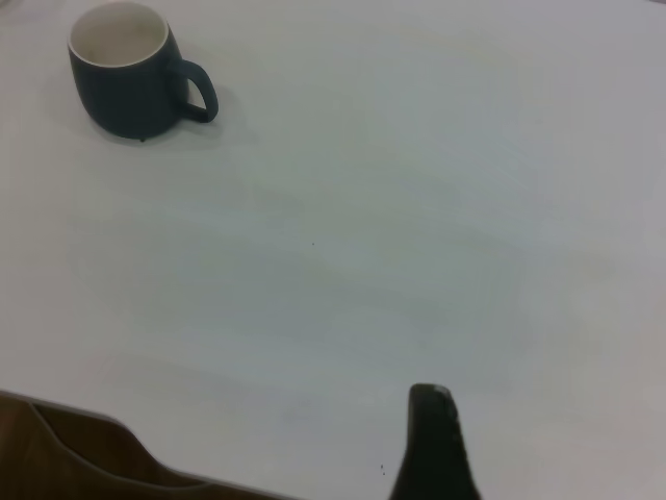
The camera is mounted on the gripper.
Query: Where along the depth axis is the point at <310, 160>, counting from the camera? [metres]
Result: Around 0.574 metres.
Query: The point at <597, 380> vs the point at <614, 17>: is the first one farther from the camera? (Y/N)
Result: N.
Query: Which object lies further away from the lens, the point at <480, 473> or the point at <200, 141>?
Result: The point at <200, 141>.
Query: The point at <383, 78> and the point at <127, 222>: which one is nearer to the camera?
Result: The point at <127, 222>.
